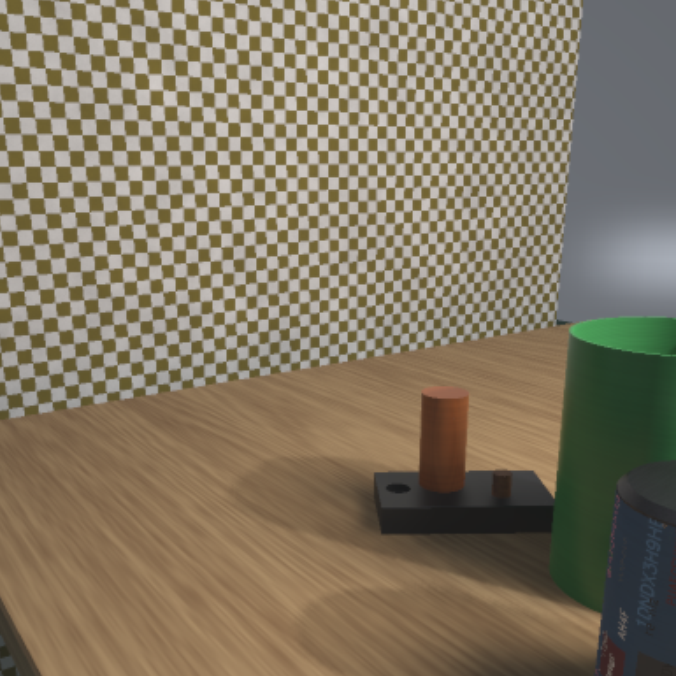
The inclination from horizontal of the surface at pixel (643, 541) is 90°.
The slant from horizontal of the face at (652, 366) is 90°.
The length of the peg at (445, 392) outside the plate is 2.7 inches.
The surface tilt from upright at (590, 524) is 0°.
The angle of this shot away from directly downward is 78°.
